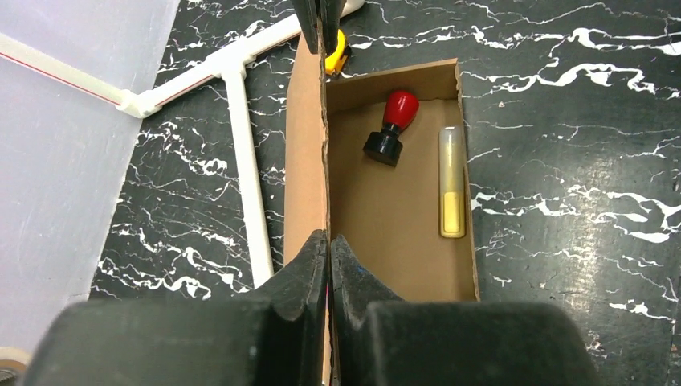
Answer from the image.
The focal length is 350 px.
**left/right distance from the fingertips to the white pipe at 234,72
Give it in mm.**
left by 137 mm

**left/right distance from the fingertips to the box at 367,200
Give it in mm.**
right by 41 mm

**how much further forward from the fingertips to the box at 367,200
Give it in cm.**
roughly 17.1 cm

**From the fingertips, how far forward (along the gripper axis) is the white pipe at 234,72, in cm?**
roughly 36.2 cm

